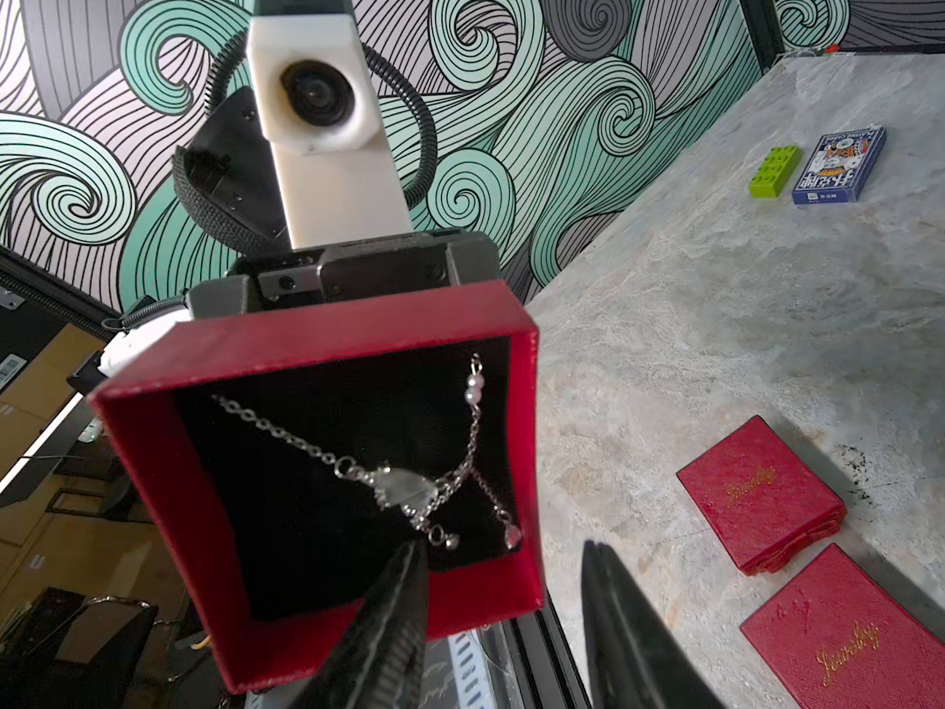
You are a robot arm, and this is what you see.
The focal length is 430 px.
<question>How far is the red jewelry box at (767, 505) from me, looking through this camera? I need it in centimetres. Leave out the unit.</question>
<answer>32.5</answer>
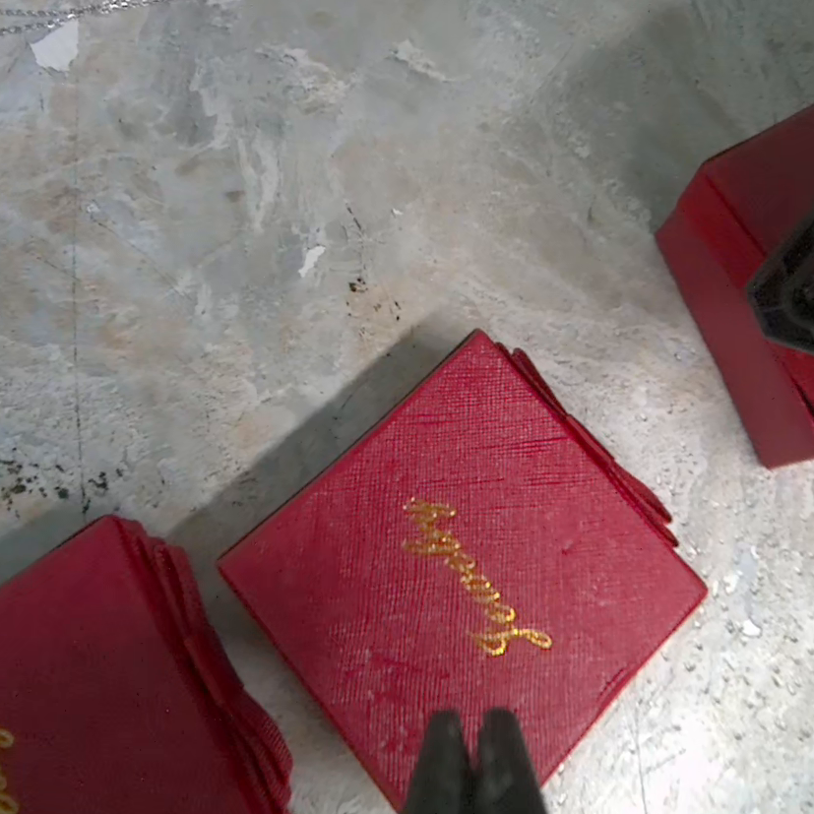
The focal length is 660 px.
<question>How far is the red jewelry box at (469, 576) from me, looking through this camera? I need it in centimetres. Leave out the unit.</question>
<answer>15.7</answer>
